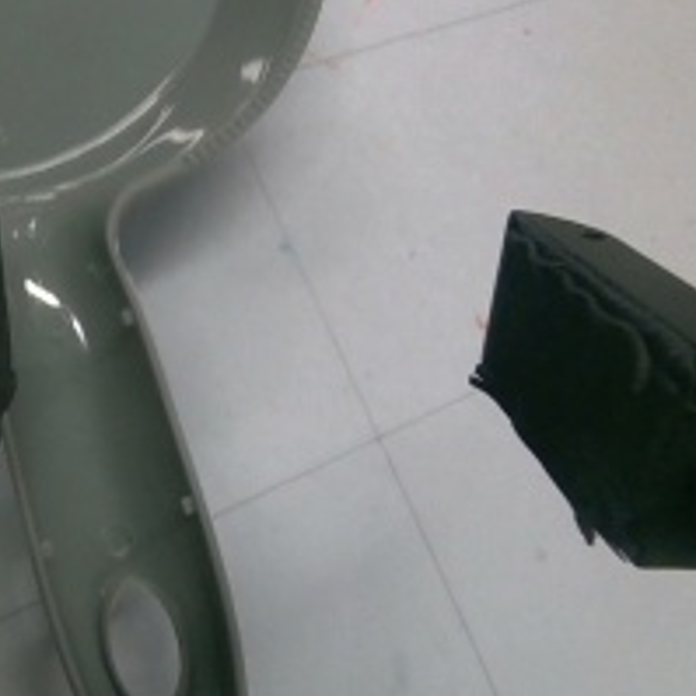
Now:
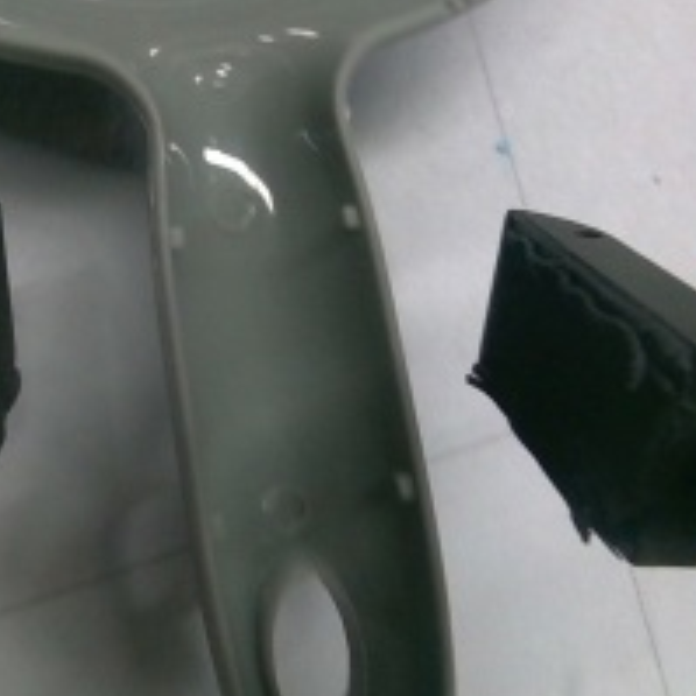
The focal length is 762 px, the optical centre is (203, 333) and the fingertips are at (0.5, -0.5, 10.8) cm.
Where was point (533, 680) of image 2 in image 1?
[365, 665]
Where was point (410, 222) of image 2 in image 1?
[219, 312]
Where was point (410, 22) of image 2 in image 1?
[172, 167]
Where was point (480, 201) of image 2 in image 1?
[273, 288]
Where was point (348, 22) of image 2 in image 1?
[125, 174]
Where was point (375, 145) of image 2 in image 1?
[180, 257]
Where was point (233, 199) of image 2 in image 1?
[52, 315]
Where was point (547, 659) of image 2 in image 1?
[375, 644]
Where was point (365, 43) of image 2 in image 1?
[132, 190]
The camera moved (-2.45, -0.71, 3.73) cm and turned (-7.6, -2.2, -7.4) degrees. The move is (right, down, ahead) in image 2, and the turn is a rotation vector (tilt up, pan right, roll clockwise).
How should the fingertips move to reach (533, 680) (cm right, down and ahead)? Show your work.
In image 1: (365, 665)
Lens distortion: small
Without the rotation = (365, 665) rotated by (7.6, 2.2, 7.4) degrees = (351, 572)
Shift in x = 351 - 533 = -182 px
Pixels from centre = 351 - 203 = 148 px
Depth = (focal length * move right - pixels from centre * move ahead) / shift = (762 * (-2.45) - 148 * 3.73) / (-182) = (-1866.9 - 552.04) / (-182) = -2418.94 / (-182) = 13.3 cm
Right of the camera = (x - centre x) * depth / focal length = (533 - 203) * 13.3 / 762 = 5.8 cm
Down from the camera = (y - centre y) * depth / focal length = (680 - 333) * 13.3 / 762 = 6.1 cm
From the fingertips = (right, down, depth) - fingertips = (5.8, 6.1, 13.3) - (0.5, -0.5, 10.8) = (5.3, 6.6, 2.5) cm
Is that point where the fingertips would close? no
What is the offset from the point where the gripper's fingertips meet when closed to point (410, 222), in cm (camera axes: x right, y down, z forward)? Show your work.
In image 1: (219, 312)
Lens distortion: small
Without the rotation = (219, 312) rotated by (7.6, 2.2, 7.4) degrees = (258, 214)
Shift in x = 258 - 410 = -152 px
Pixels from centre = 258 - 203 = 55 px
Depth = (focal length * move right - pixels from centre * move ahead) / shift = (762 * (-2.45) - 55 * 3.73) / (-152) = (-1866.9 - 205.15) / (-152) = -2072.05 / (-152) = 13.6 cm
Right of the camera = (x - centre x) * depth / focal length = (410 - 203) * 13.6 / 762 = 3.7 cm
Down from the camera = (y - centre y) * depth / focal length = (222 - 333) * 13.6 / 762 = -2.0 cm
From the fingertips = (right, down, depth) - fingertips = (3.7, -2.0, 13.6) - (0.5, -0.5, 10.8) = (3.2, -1.5, 2.8) cm
Is that point where the fingertips would close? no
